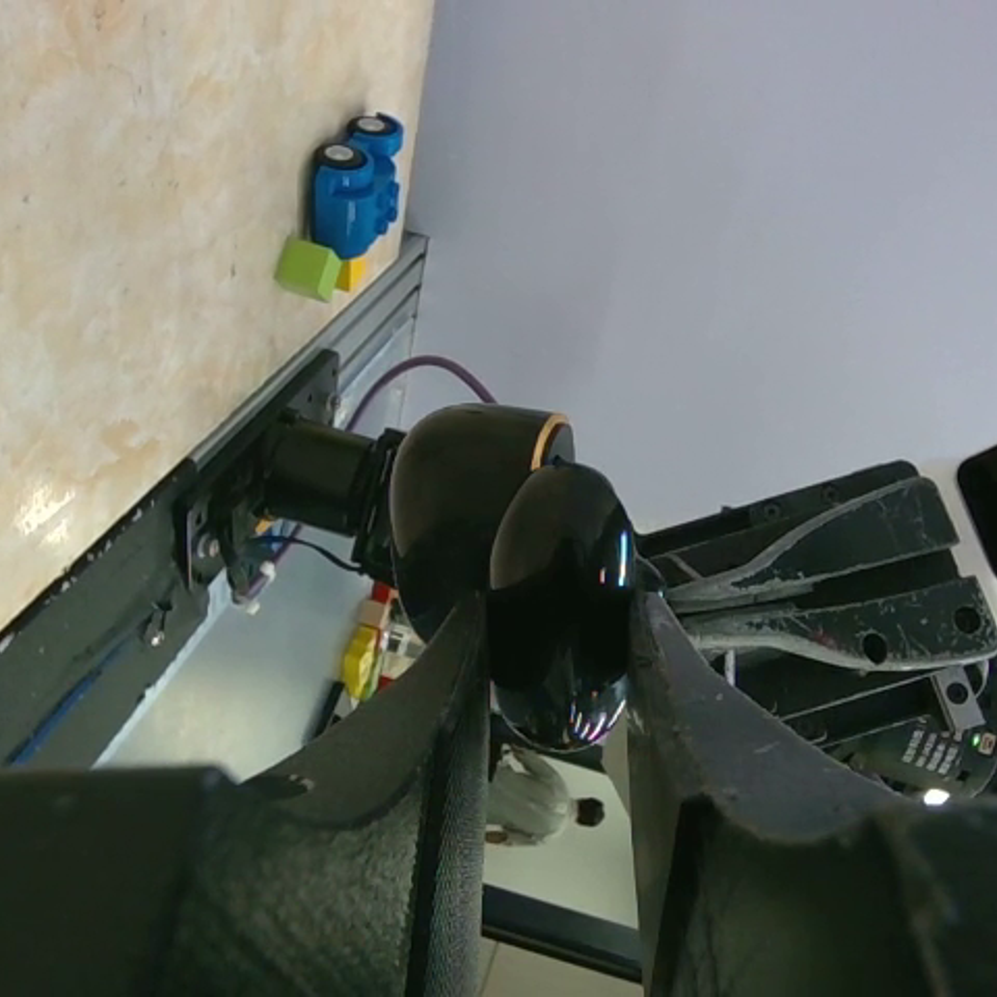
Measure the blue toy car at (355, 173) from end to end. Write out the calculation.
Real size ≈ 8.6 cm
Edge pixels: (353, 259), (358, 117)
Size in pixels = √((358 - 353)² + (259 - 117)²) = 142 px
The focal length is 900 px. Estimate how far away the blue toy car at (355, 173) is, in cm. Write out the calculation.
Depth = focal length · real size / size in pixels = 900 · 8.6 / 142 = 54.5 cm
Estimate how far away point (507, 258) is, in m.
0.777
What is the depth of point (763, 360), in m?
0.783
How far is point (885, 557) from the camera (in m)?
0.241
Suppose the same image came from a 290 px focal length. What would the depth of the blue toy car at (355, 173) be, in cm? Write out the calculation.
Depth = focal length · real size / size in pixels = 290 · 8.6 / 142 = 17.6 cm
